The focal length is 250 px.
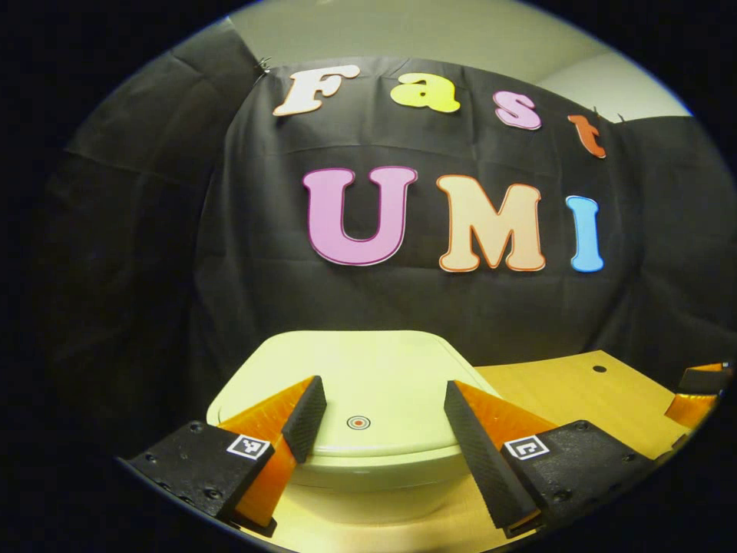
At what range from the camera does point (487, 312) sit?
24.50 inches

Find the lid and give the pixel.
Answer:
(358, 361)

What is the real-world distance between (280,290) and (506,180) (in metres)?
0.75

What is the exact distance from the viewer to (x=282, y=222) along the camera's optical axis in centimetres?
64.5

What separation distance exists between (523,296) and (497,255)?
164 mm

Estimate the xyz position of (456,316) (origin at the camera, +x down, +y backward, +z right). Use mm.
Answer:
(123, -633, 240)

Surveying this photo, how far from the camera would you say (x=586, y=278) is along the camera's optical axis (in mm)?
570

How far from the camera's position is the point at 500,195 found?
588 millimetres

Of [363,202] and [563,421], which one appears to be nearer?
[563,421]

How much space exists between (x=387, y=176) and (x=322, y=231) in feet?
0.79

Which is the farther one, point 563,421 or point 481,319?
point 481,319

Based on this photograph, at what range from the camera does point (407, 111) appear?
574 millimetres

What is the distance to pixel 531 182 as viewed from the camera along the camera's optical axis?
0.57 m

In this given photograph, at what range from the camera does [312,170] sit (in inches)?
24.27

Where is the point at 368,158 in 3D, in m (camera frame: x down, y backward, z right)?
(-0.364, -0.599, -0.007)

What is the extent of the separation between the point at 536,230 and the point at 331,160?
2.069ft

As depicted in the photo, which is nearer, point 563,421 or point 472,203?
point 563,421

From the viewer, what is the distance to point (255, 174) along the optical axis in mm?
630
